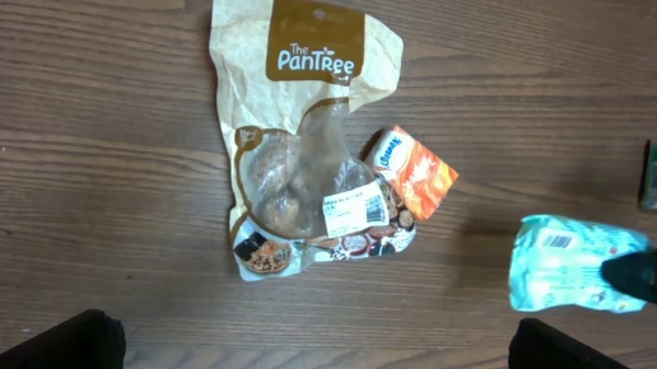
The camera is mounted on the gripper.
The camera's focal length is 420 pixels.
Query: Depth of the spot at pixel x=378, y=46 from the viewer (metres)?
Result: About 0.307 m
Query: How far away does the spot at pixel x=571, y=346 sit from the point where this was shot (metres)?
Result: About 0.078 m
Query: Find the real distance, not the image one, between the spot at pixel x=63, y=74 and the spot at pixel x=571, y=346. Report lengths in metres.
Result: About 0.351 m
Query: What distance separates the spot at pixel x=26, y=107 from the spot at pixel x=378, y=46 (metres)?
Result: About 0.264 m
Query: Distance of the spot at pixel x=378, y=303 from the lens (metres)?
Result: About 0.372 m
